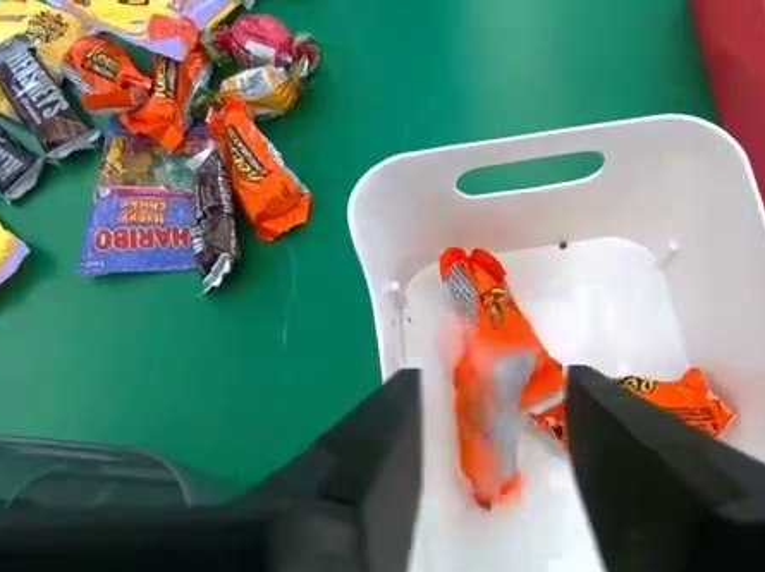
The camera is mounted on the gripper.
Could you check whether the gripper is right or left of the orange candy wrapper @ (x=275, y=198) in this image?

Right

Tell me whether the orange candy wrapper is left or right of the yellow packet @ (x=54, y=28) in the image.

Right

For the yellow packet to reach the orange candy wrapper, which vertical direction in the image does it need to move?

Down

